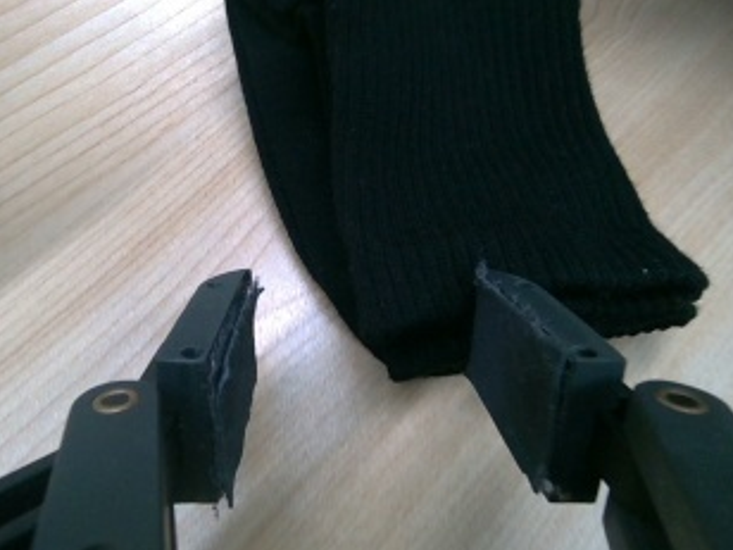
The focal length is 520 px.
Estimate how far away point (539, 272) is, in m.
0.11
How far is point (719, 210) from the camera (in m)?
0.15
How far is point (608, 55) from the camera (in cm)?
17.2
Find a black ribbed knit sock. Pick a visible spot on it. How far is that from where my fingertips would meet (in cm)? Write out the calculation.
Where the fingertips would meet: pixel (353, 315), depth ≈ 11.4 cm
Black ribbed knit sock: pixel (467, 177), depth ≈ 12.5 cm
Ahead = object depth - fingertip depth = 12.5 - 11.4 = 1.1 cm
Right of the fingertips ≈ 2.9 cm
Down from the fingertips ≈ -3.3 cm
Straight-line distance = sqrt(ahead^2 + right^2 + down^2) = sqrt(1.1^2 + 2.9^2 + (-3.3)^2) = 4.5 cm
